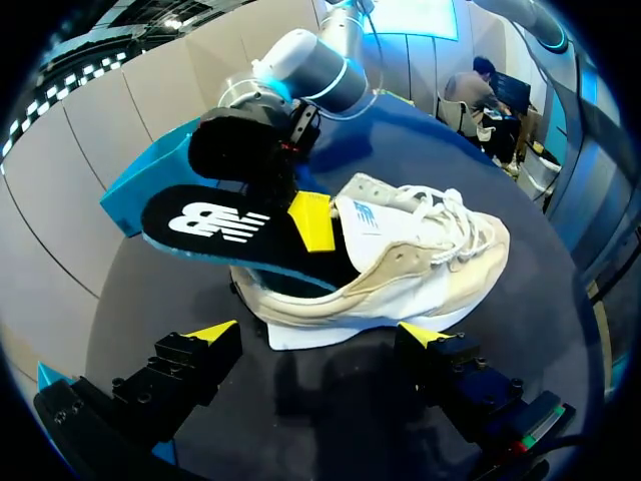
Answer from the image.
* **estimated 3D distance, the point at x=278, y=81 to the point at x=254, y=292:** 261 millimeters
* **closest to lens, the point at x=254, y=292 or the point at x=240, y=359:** the point at x=254, y=292
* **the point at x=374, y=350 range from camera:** 179 millimeters
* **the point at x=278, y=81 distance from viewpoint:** 216 millimeters
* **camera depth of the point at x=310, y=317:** 136 millimeters
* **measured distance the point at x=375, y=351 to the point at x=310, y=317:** 90 millimeters
